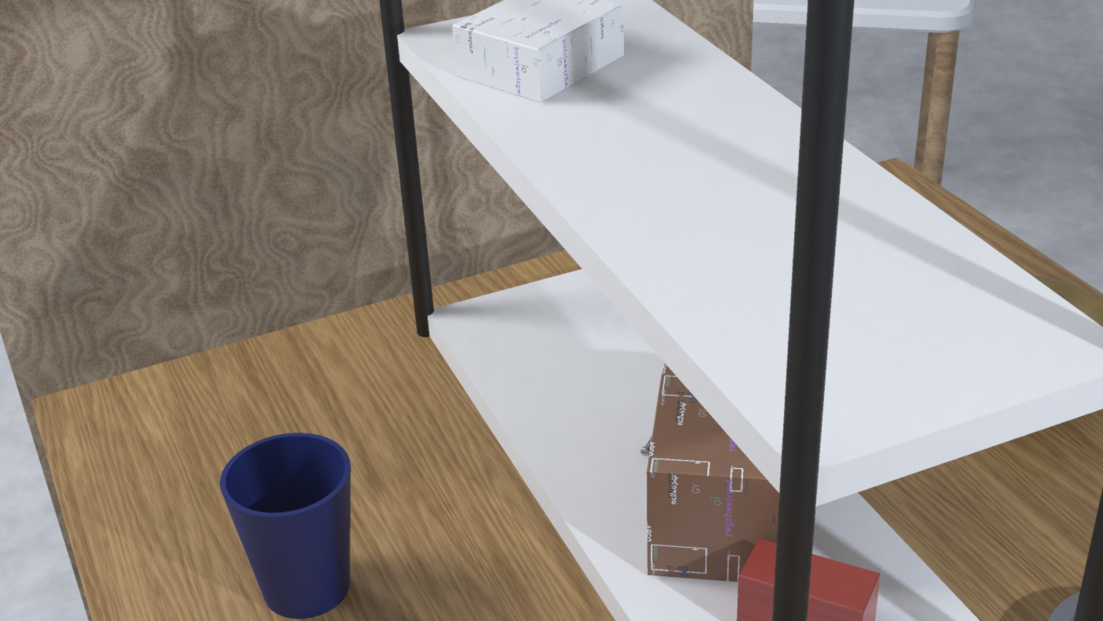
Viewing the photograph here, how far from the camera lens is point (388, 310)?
1.048 meters

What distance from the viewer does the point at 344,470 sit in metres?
0.768

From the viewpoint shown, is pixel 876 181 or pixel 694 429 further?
pixel 694 429

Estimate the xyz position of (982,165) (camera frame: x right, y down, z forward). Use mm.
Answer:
(750, -251, 2517)

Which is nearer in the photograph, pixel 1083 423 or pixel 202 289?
pixel 1083 423

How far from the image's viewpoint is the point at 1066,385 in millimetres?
569

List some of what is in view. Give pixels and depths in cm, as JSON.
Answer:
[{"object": "box", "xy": [538, 44], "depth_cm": 79.1}]

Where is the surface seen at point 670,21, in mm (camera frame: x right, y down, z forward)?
(73, -178, 893)

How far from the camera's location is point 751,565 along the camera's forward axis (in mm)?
733

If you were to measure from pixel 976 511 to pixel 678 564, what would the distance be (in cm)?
19.2

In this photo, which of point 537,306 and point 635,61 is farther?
point 537,306

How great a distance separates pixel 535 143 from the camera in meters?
0.763

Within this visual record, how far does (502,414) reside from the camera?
0.911 meters

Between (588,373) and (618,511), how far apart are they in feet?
0.449

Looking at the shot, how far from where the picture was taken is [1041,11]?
3.074 meters

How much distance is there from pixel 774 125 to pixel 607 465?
0.230 metres

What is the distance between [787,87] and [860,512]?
6.840ft

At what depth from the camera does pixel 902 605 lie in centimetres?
76.0
